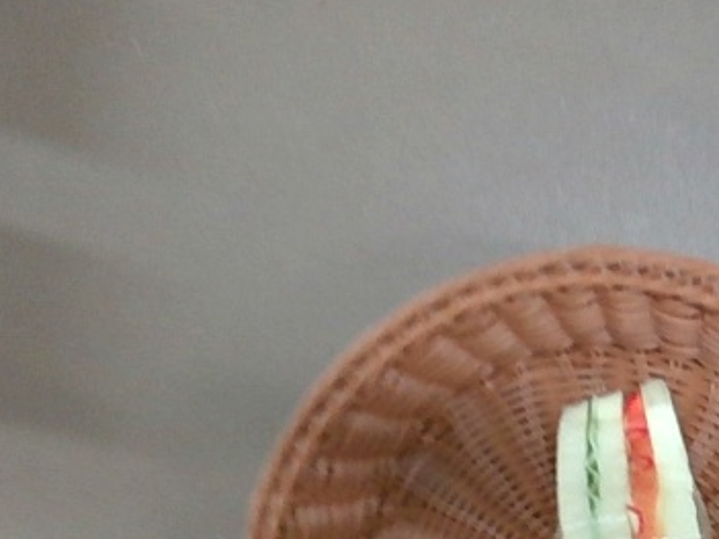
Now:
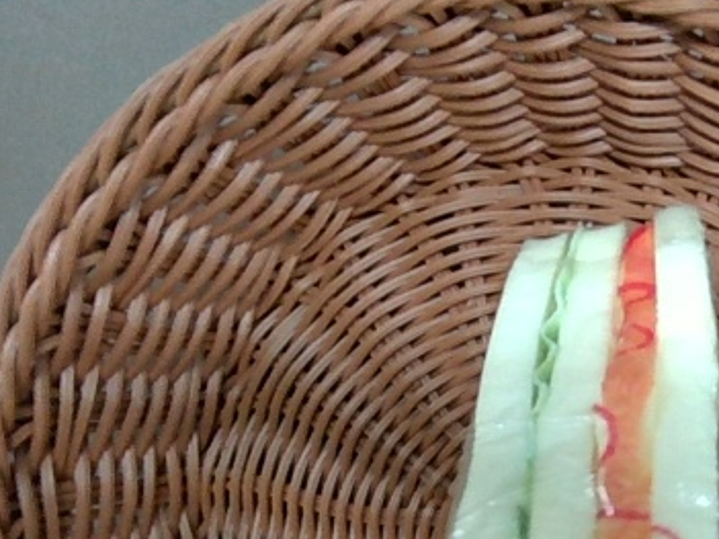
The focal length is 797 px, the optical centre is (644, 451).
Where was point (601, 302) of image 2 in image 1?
[618, 444]
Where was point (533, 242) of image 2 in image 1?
[569, 408]
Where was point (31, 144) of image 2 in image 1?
[244, 361]
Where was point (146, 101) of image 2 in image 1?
[351, 357]
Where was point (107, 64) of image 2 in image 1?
[290, 308]
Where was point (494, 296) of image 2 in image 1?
[548, 434]
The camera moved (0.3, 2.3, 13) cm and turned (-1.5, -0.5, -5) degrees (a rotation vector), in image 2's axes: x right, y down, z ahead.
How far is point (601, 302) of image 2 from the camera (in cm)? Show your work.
Match in image 1: (618, 444)
Lens distortion: small
Corrected for the turn = (618, 444) rotated by (1.5, 0.5, 5) degrees = (627, 421)
Disparity in y = 421 - 302 = 119 px
Pixels from centre = 421 - 451 = -30 px
Depth = (focal length × move down - pixels from centre × move ahead) / disparity = (797 × 2.3 - (-30) × 13) / 119 = (1833.1 - (-390)) / 119 = 2223.1 / 119 = 18.7 cm
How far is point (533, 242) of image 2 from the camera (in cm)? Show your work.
Match in image 1: (569, 408)
Lens distortion: small
Corrected for the turn = (569, 408) rotated by (1.5, 0.5, 5) degrees = (581, 381)
Disparity in y = 381 - 242 = 139 px
Pixels from centre = 381 - 451 = -70 px
Depth = (focal length × move down - pixels from centre × move ahead) / disparity = (797 × 2.3 - (-70) × 13) / 139 = (1833.1 - (-910)) / 139 = 2743.1 / 139 = 19.7 cm
